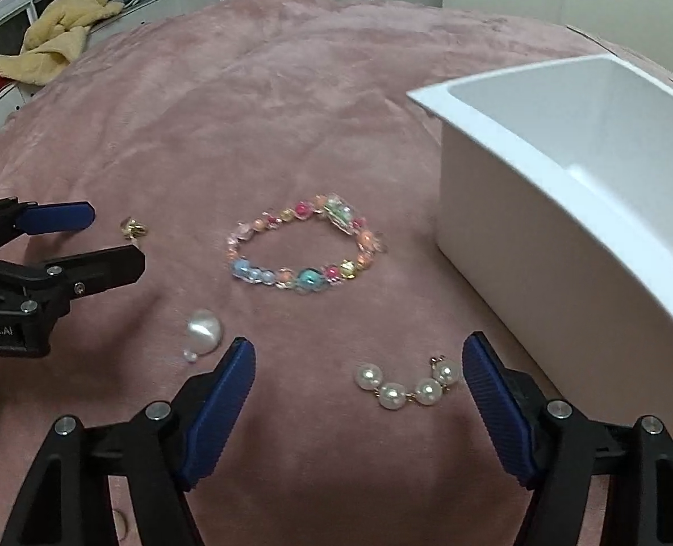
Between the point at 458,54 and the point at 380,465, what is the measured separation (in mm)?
402

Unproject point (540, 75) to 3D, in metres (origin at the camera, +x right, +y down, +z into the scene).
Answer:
(0.104, -0.100, 0.135)

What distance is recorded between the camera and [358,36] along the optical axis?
356 millimetres

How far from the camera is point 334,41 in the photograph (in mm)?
345

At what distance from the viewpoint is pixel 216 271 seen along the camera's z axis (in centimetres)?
18.8

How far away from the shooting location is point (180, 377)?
0.16m

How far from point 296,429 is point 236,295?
3.02 inches

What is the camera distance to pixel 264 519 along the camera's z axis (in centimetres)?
11.7

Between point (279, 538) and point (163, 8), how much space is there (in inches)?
82.28

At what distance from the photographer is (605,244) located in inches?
2.67

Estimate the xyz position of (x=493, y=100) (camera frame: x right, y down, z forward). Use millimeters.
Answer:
(73, -80, 136)

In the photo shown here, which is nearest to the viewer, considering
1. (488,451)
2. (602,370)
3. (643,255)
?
(643,255)

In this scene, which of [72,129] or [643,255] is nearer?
[643,255]

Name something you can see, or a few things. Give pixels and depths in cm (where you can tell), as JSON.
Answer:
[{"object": "large pearl earring", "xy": [203, 331], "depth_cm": 16.3}, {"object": "multicoloured bead bracelet", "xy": [304, 251]}, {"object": "short pearl strand", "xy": [428, 391]}, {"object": "white box", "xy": [617, 233], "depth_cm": 6.9}]

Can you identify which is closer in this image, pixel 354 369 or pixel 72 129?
pixel 354 369

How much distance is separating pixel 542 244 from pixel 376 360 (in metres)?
0.09

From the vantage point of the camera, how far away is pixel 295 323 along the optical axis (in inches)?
6.61

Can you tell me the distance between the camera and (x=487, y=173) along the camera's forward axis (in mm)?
112
